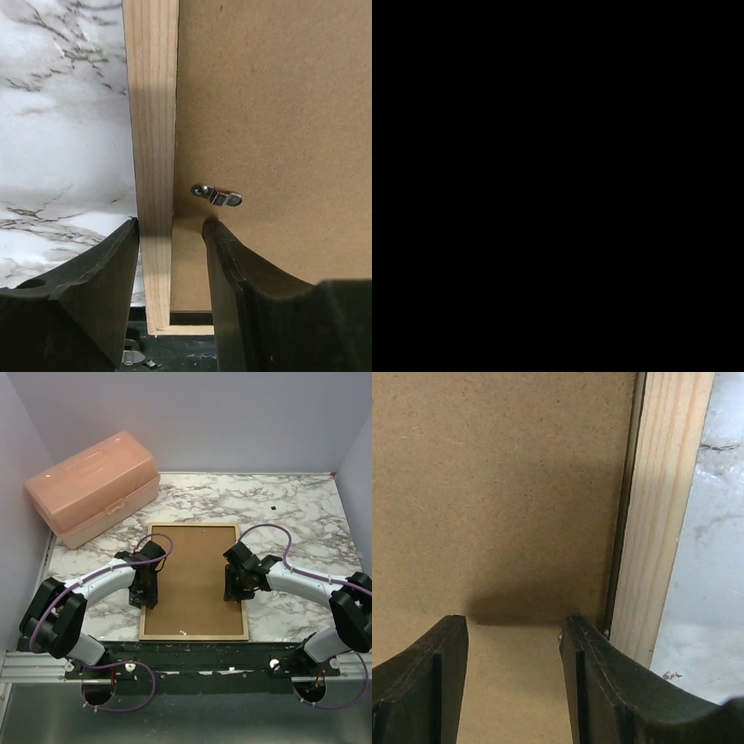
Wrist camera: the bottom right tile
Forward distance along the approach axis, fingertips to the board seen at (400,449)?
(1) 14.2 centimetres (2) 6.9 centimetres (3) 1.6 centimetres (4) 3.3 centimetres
(4)
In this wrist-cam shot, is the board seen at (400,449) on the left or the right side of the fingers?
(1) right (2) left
(2)
